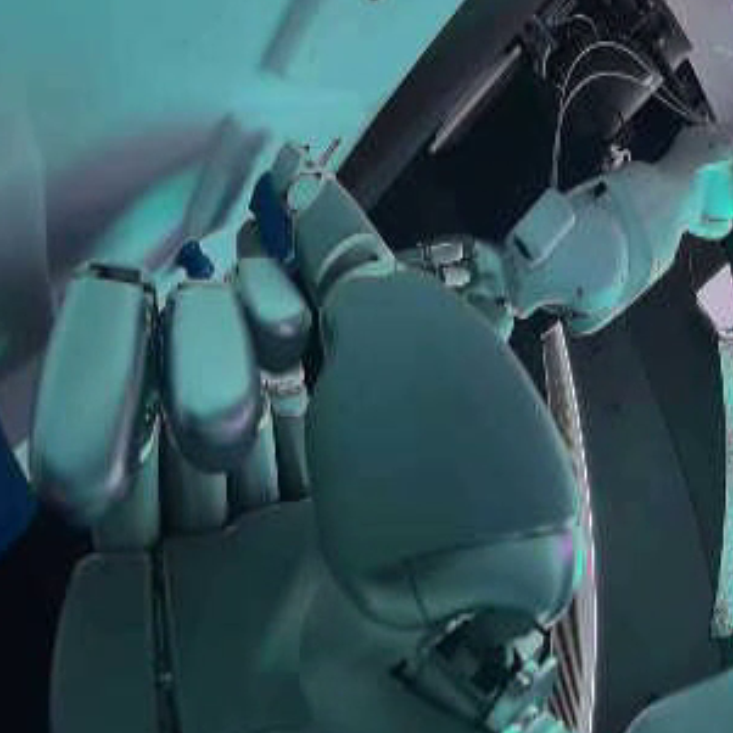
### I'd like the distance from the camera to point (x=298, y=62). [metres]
Roughly 0.088 m.

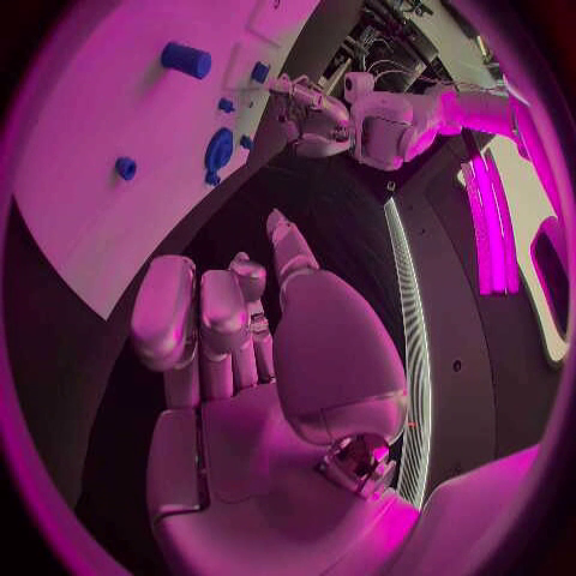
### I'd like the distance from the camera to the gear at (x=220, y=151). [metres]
Roughly 0.196 m.

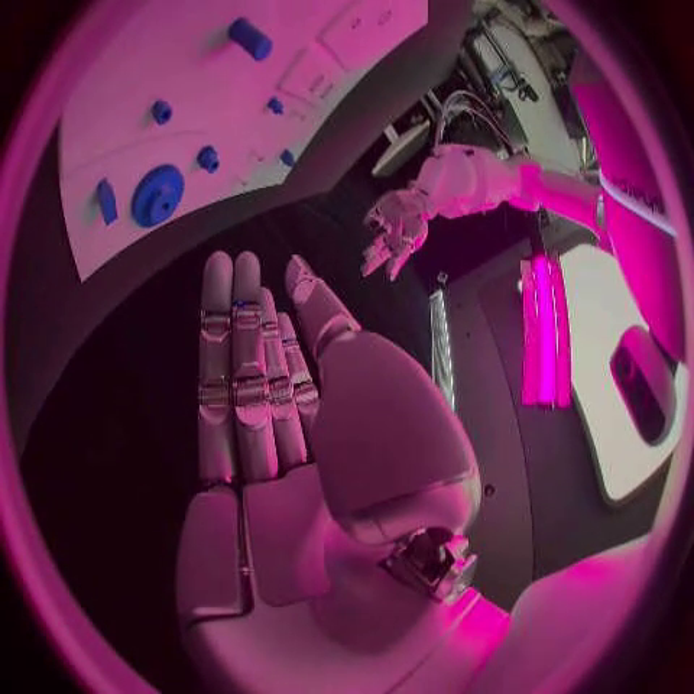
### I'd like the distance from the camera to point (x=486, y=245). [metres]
Roughly 2.145 m.

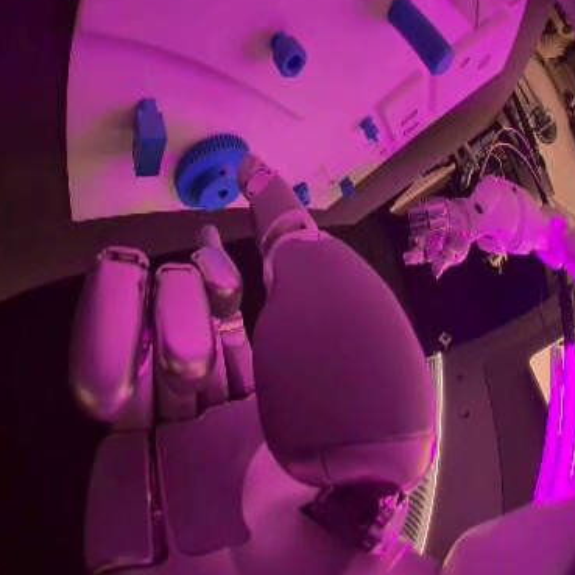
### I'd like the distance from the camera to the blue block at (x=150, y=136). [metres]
Roughly 0.065 m.

